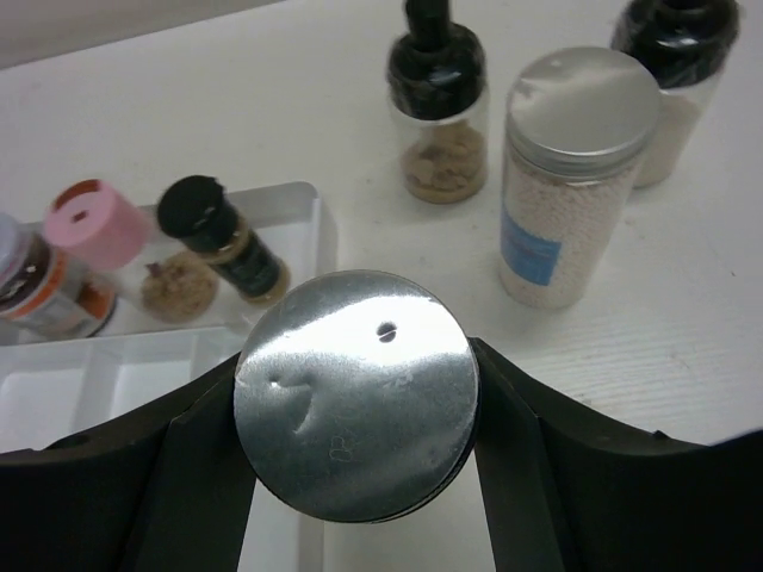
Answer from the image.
1. Can you estimate how wide the silver-capped jar at (x=584, y=104) actually is, in mm? Return JSON.
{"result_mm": 57}
2. How far is the silver-capped jar at (x=584, y=104) from where the picture was taken, in mm? Return JSON.
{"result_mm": 180}
